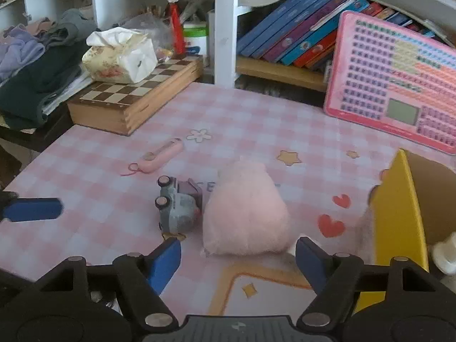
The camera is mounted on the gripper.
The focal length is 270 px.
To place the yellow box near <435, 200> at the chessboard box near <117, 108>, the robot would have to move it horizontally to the left in the image.
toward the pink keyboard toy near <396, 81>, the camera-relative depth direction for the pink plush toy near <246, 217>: farther
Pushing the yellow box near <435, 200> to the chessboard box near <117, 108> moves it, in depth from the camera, farther
